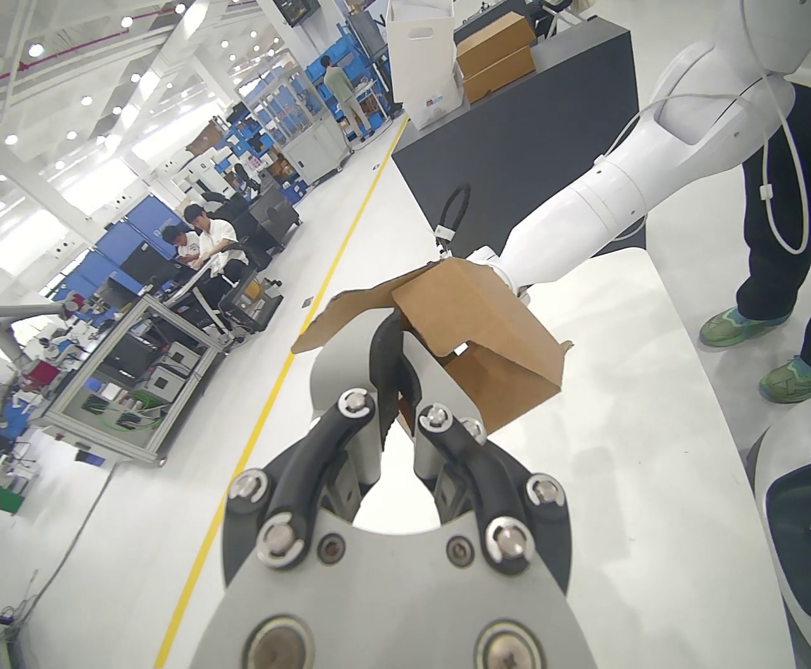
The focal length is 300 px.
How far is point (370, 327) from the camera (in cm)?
11.3
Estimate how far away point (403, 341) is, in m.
0.126
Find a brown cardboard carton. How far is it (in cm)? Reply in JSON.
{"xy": [508, 33], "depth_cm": 79.1}
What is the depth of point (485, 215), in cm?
116.2
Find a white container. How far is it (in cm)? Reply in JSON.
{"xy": [418, 26], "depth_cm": 83.6}
